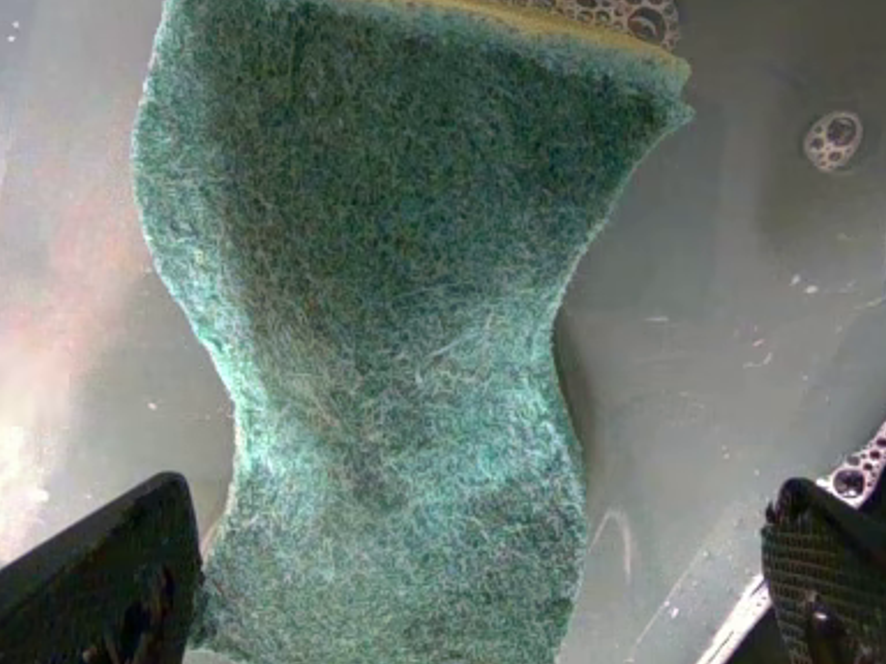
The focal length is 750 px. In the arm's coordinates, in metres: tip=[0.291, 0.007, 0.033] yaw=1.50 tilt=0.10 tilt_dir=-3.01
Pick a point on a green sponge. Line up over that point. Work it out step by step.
Green sponge: at (384, 298)
Where the gripper would land: (475, 488)
Gap right in the image ≈ -0.011 m
Gap up in the image ≈ 0.028 m
Image right, in the arm's axes = (cos(yaw), sin(yaw)) = (cos(1.50), sin(1.50)) = (0.071, 0.997)
Image up, in the arm's axes = (-sin(yaw), cos(yaw)) = (-0.997, 0.071)
Move = gap right * image right + gap up * image up = -0.011 * (0.071, 0.997) + 0.028 * (-0.997, 0.071) = (-0.029, -0.009) m
Target = tip + move = (0.291, 0.007) + (-0.029, -0.009) = (0.262, -0.002) m
Distance to move = sqrt((-0.029)^2 + (-0.009)^2) = 0.030 m
Already lined up (within 0.02 m)? 0.030 >= 0.02, so no
